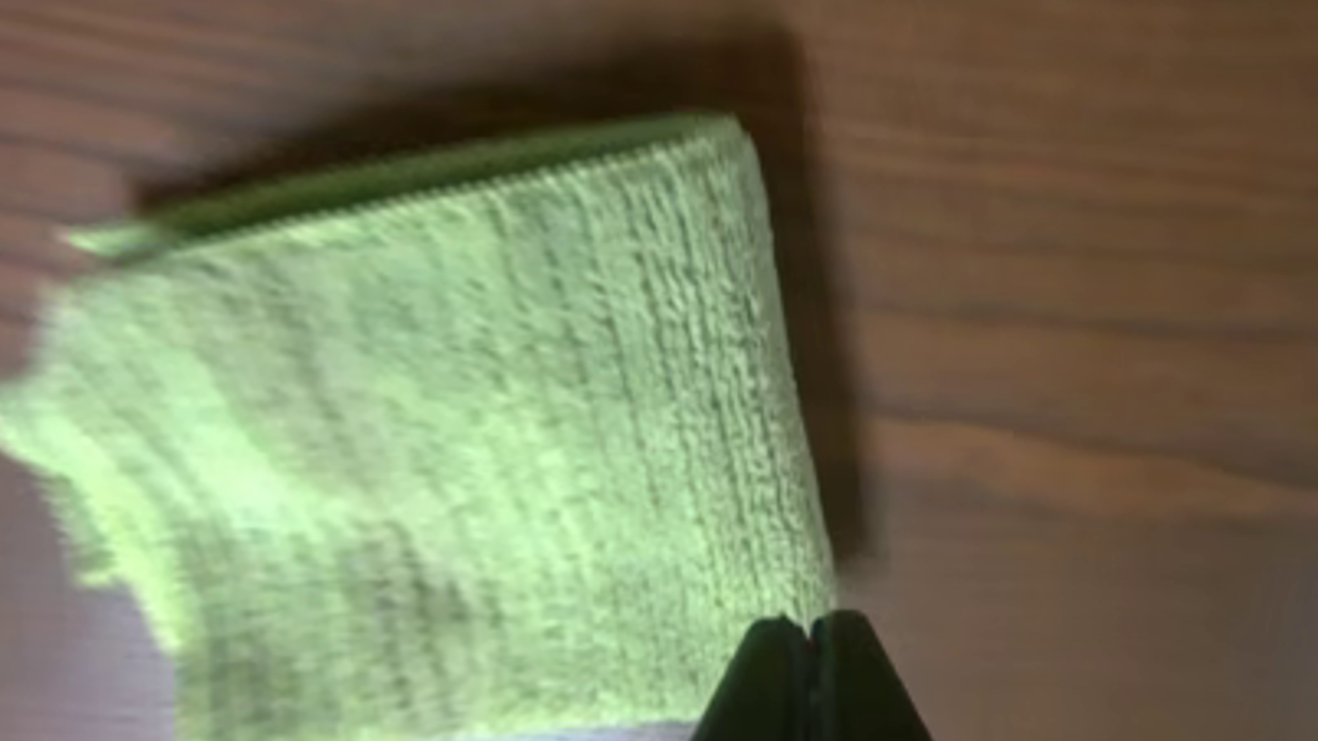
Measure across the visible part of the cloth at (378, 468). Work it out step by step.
Real size ≈ 16.1 cm
Edge pixels: (65, 526), (794, 392)
Apparent size = √((794 - 65)² + (526 - 392)²) = 741 px
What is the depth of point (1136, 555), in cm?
26.0
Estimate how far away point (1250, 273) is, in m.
0.242
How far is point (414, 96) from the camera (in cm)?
22.6
